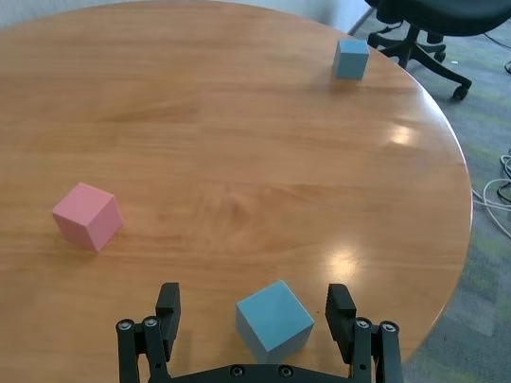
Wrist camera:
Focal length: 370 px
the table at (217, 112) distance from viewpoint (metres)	0.37
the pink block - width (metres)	0.04
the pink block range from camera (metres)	0.24
